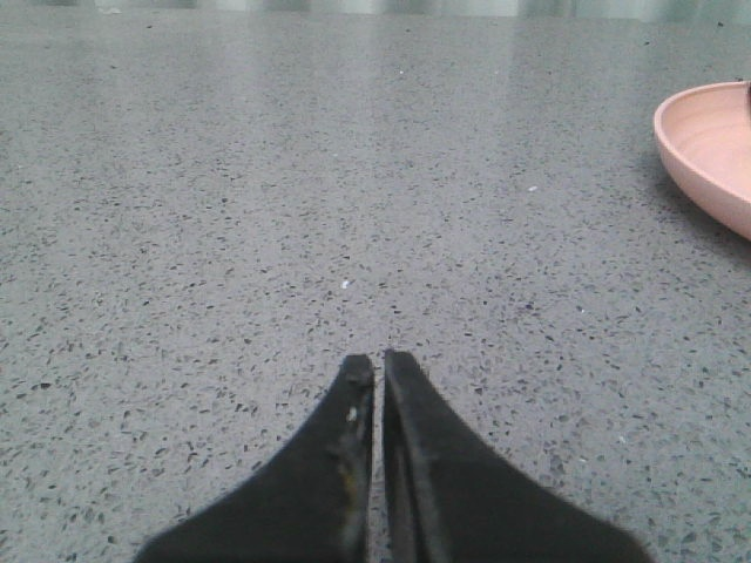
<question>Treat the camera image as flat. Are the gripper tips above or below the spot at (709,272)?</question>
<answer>Below.</answer>
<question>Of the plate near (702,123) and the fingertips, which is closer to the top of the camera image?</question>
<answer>The plate near (702,123).</answer>
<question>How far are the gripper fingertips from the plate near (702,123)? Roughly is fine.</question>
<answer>Approx. 29 cm.</answer>
